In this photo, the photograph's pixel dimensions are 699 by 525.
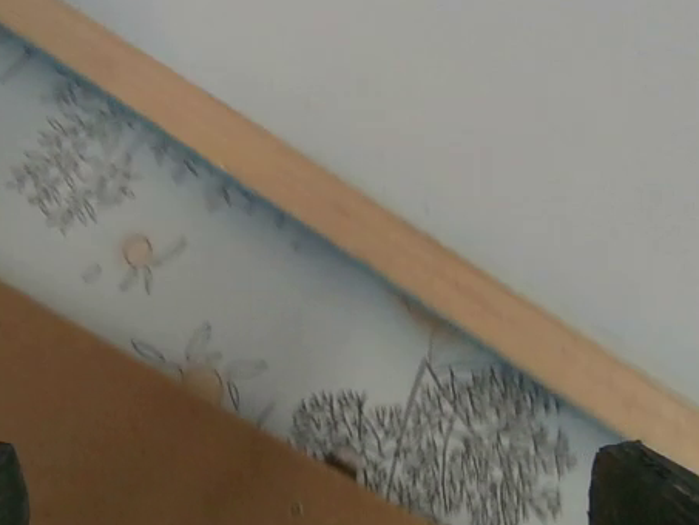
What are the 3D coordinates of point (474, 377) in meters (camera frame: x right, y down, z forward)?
(0.031, 0.029, 0.175)

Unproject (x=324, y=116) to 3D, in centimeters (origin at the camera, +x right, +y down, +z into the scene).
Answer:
(-0.7, -4.1, 18.5)

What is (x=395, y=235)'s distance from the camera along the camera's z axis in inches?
6.45

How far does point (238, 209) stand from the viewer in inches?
7.21

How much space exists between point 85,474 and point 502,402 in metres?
0.11

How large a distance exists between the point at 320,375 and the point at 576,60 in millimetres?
109

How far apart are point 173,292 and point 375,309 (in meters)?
0.06

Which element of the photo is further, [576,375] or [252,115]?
[252,115]

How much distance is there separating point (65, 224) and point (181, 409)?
2.48 inches

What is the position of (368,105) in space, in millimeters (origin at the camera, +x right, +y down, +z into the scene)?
(5, -43, 185)

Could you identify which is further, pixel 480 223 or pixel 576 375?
pixel 480 223

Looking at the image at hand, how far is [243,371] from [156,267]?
0.04 m

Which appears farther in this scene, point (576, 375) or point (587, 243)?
point (587, 243)

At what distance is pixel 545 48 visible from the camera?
0.607ft

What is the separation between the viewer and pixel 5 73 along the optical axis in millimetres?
191

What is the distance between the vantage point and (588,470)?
17.2 centimetres

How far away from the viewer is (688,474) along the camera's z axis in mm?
83

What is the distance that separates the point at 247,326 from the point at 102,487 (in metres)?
0.06

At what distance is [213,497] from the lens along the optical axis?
169 mm

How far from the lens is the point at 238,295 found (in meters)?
0.18

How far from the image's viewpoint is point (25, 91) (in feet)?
0.62
